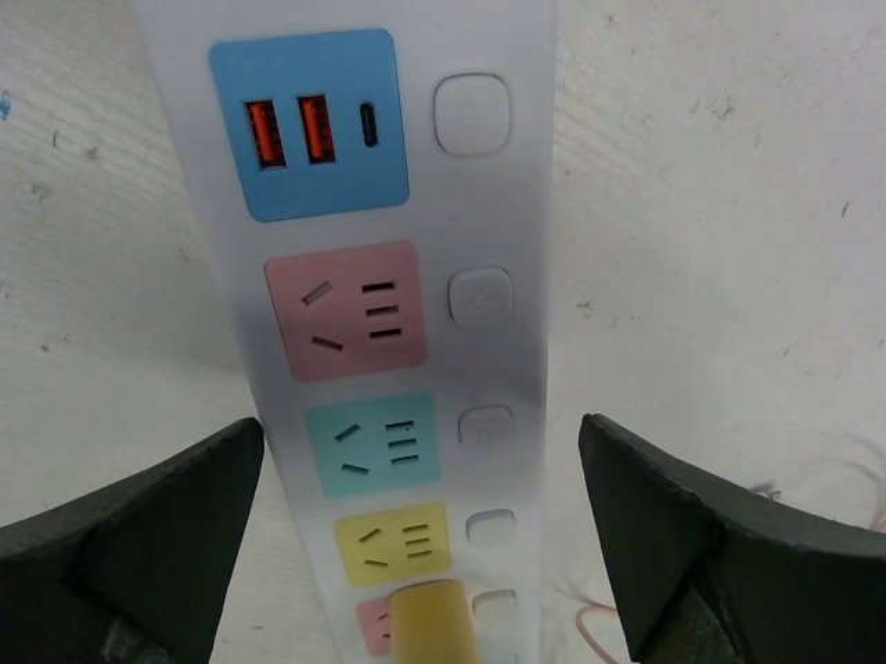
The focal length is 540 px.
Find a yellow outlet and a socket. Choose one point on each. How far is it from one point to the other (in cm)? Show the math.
Yellow outlet: pixel (395, 545), depth ≈ 16.7 cm
Socket: pixel (346, 305), depth ≈ 12.4 cm
Gap across the image ≈ 7.3 cm
Depth gap = 16.7 − 12.4 = 4.3 cm
Total distance = √(gap across the image² + depth gap²) = √(7.3² + 4.3²) = 8.5 cm
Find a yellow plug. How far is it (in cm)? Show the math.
Location: (432, 630)
Edge pixels: (390, 626), (472, 621)
Span in the image = √((472 − 390)² + (626 − 621)²) = 82 px
Real span ≈ 2.7 cm
Depth = focal length × real span ÷ span in the image = 540 × 2.7 ÷ 82 = 17.8 cm
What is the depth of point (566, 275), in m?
0.166
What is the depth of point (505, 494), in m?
0.165
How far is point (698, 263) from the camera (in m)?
0.171
